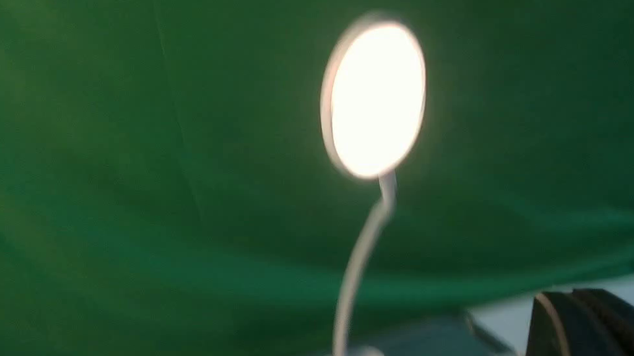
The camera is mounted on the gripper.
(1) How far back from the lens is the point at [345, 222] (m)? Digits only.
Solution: 0.586
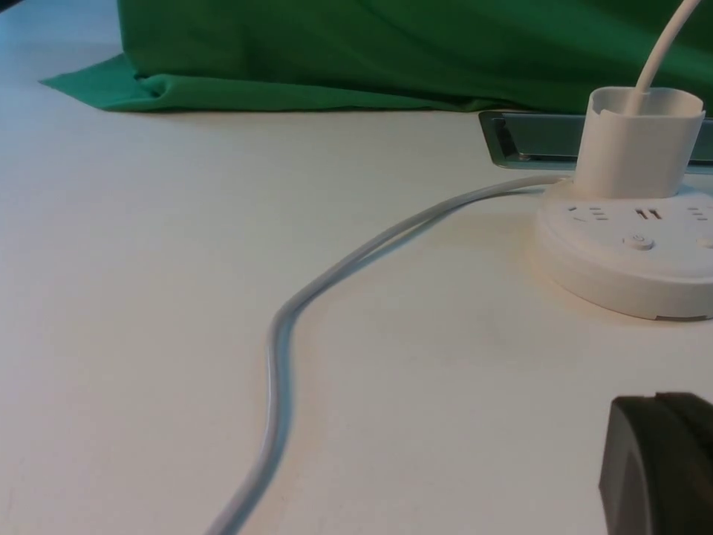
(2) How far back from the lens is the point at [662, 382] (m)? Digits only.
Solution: 0.329
